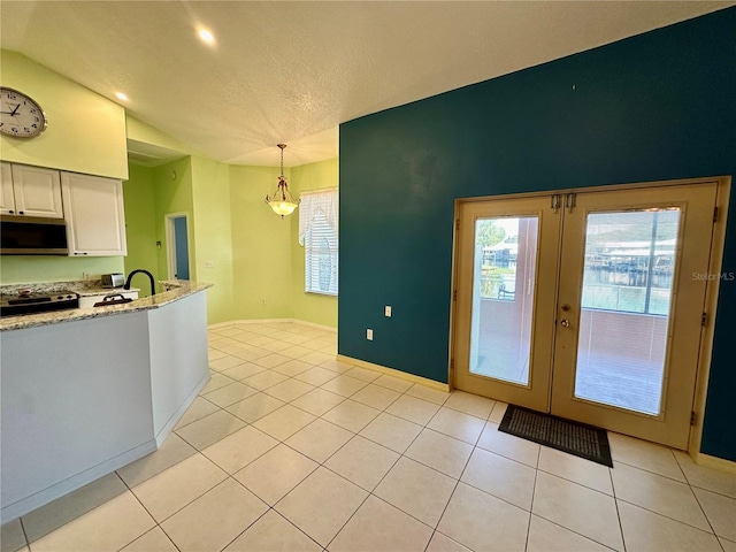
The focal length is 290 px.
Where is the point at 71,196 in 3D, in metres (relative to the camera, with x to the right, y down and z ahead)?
(-3.55, -0.96, 3.52)

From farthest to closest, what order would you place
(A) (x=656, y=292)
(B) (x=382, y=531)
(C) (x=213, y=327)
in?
(C) (x=213, y=327), (A) (x=656, y=292), (B) (x=382, y=531)

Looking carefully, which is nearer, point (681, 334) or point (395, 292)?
point (681, 334)

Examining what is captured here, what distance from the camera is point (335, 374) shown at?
3.67m

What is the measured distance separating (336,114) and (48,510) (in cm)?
405

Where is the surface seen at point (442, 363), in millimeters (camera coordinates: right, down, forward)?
(818, 970, 3238)

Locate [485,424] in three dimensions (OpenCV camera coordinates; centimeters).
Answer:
(105, 133, 263)

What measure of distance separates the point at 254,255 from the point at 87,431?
425cm

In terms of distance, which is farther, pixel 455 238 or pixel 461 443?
pixel 455 238

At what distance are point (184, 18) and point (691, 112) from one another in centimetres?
369

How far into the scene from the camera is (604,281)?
2.49 m

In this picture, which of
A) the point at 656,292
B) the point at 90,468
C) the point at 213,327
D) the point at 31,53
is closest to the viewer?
the point at 90,468

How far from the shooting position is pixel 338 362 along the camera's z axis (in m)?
4.05

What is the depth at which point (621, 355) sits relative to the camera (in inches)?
97.5

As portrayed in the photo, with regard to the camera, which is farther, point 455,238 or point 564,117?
point 455,238

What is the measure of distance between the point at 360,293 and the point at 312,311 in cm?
232

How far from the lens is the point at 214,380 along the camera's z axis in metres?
3.45

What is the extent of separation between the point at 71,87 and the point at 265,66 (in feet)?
8.30

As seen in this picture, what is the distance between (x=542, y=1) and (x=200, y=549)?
12.3 ft

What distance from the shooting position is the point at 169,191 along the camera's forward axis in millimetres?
5508

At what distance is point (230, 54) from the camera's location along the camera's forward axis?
2.50 metres

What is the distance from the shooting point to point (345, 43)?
7.63 feet

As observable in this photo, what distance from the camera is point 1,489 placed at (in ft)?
5.26
